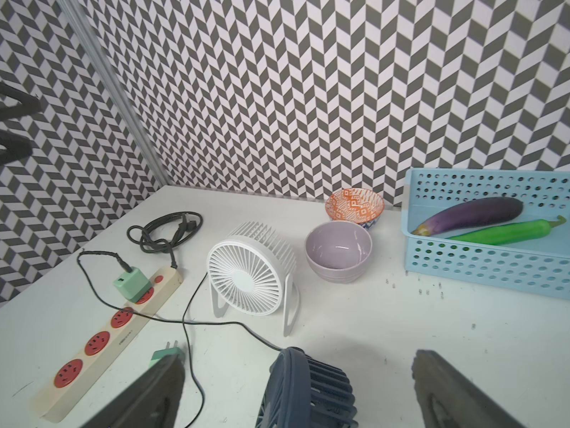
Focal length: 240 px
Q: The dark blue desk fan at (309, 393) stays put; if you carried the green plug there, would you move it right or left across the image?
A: right
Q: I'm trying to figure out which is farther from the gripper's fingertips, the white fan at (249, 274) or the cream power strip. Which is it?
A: cream power strip
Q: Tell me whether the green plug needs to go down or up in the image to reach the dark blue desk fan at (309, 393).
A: down
